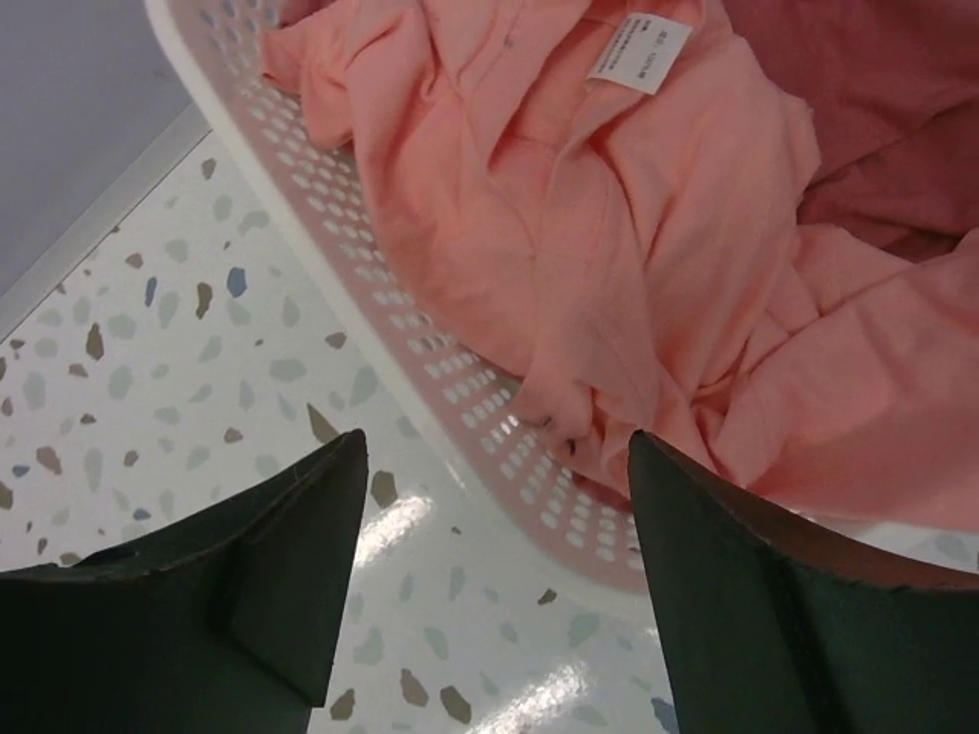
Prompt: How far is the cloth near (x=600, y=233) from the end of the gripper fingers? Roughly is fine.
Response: 9 centimetres

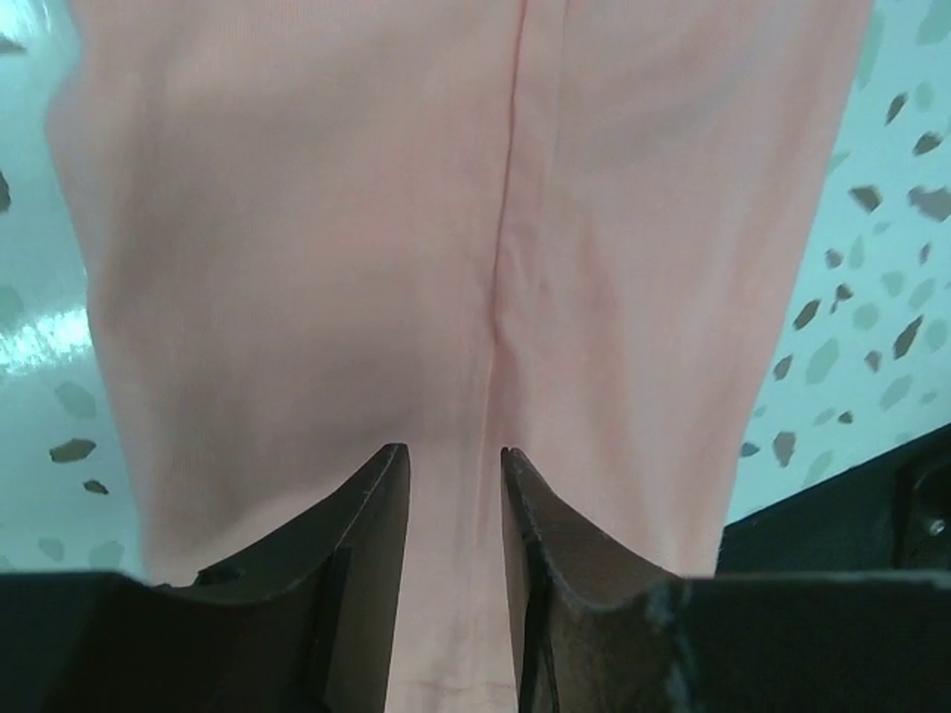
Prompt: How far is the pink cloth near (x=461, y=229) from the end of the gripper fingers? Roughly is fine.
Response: 6 centimetres

